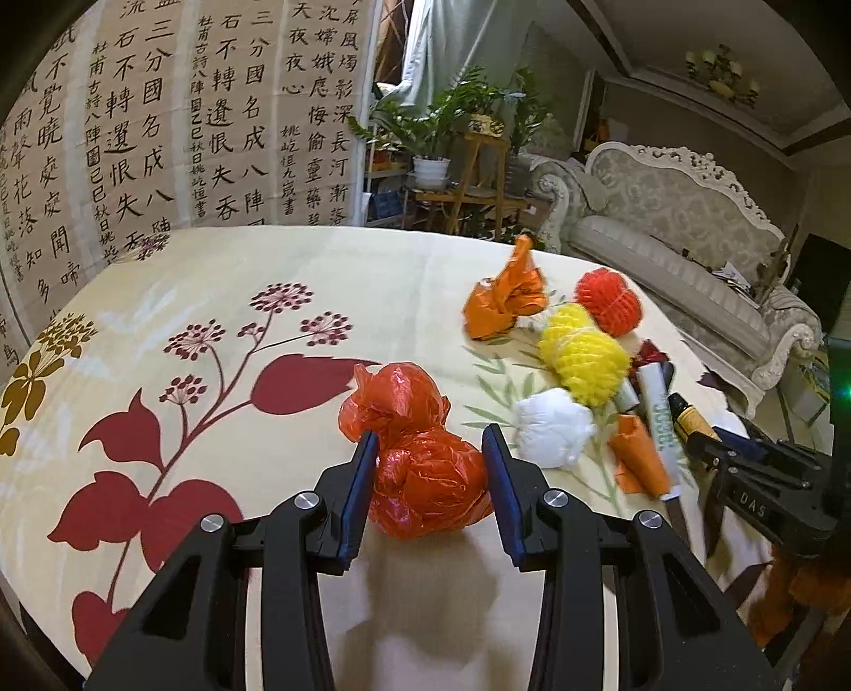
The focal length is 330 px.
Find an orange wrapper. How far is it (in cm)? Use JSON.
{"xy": [509, 296], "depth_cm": 25.5}
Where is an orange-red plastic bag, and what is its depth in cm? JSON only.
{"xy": [430, 476], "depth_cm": 10.5}
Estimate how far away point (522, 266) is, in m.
0.247
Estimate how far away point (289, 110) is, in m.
0.697
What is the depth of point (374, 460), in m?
0.104
